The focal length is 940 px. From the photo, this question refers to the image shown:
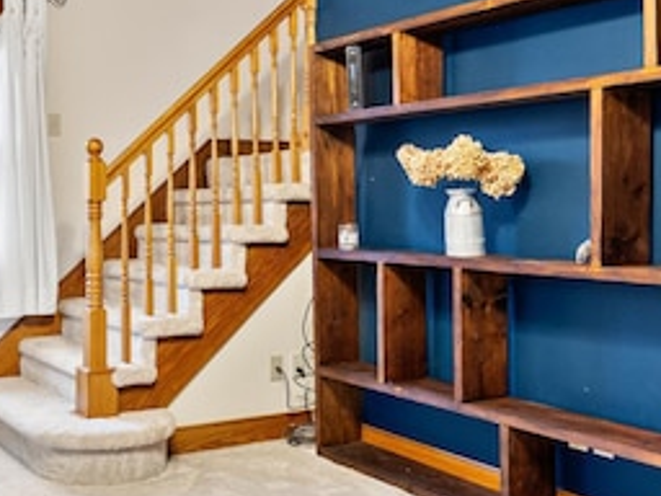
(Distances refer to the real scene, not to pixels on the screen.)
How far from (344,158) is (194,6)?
1.67m

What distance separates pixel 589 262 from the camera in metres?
3.19

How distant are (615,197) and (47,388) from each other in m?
2.80

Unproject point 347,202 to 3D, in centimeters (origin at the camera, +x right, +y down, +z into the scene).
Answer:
(6, -21, 441)

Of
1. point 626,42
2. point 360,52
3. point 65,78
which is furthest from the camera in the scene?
point 65,78

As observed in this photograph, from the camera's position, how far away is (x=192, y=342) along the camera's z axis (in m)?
4.29

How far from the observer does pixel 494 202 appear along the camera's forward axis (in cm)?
384

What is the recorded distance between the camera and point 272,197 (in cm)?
463

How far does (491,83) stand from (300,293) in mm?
1434

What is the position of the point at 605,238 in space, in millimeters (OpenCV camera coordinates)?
(829, -32, 3109)

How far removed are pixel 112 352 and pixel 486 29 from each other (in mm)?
2168

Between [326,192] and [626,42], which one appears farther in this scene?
[326,192]

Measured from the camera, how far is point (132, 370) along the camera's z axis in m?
4.10

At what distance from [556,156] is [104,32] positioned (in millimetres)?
2694

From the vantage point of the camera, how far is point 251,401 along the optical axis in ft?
14.8

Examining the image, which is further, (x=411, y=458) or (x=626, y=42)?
(x=411, y=458)

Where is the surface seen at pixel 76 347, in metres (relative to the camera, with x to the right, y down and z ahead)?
(-1.28, 0.50, 4.64)

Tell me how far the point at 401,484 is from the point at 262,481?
1.82 ft

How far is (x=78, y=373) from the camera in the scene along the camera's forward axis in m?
4.02

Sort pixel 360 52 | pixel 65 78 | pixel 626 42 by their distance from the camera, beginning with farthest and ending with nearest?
pixel 65 78, pixel 360 52, pixel 626 42

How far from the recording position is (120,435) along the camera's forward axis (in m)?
3.79

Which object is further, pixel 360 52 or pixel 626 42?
pixel 360 52

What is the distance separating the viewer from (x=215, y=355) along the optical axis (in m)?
4.37
